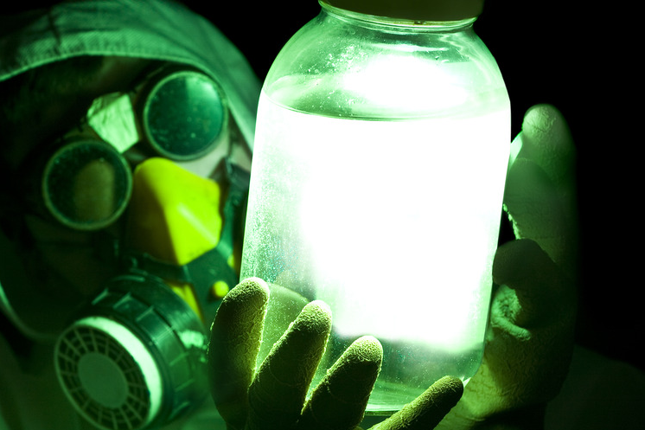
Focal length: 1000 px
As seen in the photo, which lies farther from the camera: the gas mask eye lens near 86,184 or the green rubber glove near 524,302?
The gas mask eye lens.
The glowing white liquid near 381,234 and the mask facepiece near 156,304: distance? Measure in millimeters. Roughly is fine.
200 mm.
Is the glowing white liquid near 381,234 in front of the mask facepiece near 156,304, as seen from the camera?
Yes.
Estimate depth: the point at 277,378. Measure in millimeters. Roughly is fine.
490 mm.
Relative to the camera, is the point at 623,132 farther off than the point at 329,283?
Yes.
